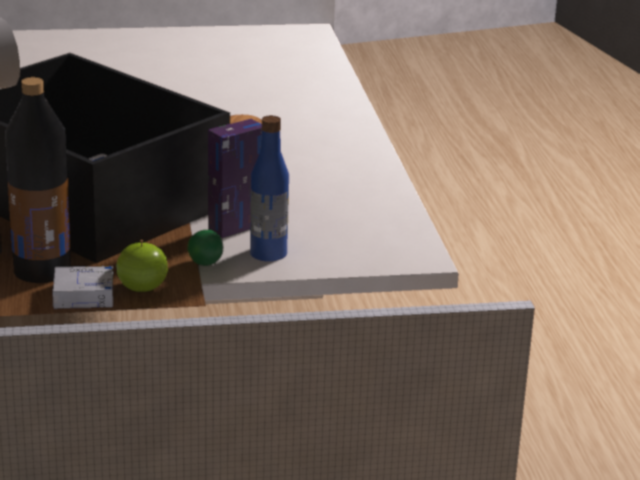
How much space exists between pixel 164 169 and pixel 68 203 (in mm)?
164

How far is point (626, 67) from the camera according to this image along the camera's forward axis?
536.2 centimetres

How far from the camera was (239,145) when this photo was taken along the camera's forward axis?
96.14 inches

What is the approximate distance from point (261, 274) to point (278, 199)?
0.393ft

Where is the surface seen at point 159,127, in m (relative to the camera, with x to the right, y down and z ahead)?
(-0.277, -0.194, 2.649)

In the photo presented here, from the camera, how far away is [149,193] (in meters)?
2.442

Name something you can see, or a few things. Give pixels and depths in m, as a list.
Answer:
- bottle (269, 196): 2.377 m

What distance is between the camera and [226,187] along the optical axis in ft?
8.064

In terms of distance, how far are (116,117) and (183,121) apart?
0.174 metres

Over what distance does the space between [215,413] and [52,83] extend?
92.0cm

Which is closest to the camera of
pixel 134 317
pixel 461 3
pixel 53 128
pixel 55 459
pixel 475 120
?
pixel 55 459

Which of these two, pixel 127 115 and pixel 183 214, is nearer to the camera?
pixel 183 214

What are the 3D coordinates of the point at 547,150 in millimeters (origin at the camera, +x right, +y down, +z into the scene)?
(694, -273, 4679)

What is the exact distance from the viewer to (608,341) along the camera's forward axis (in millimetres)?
3656

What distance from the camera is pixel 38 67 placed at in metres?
2.702

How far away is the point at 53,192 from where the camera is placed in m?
2.281

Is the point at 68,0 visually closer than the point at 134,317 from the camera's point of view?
Yes

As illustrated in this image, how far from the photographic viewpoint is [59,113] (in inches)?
109.30
